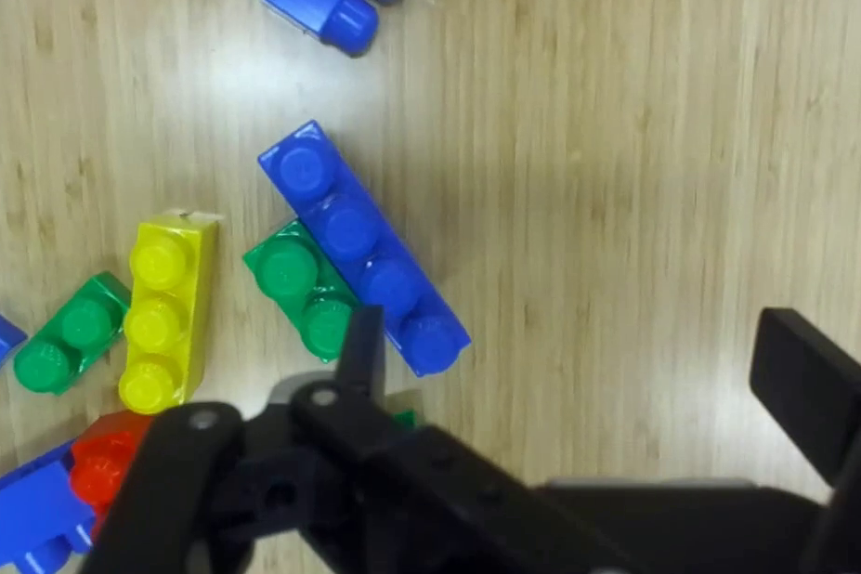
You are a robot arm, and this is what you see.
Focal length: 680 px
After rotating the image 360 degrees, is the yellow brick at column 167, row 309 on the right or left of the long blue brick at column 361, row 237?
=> left
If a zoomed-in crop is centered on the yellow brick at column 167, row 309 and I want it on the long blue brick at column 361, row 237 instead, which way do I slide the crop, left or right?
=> right
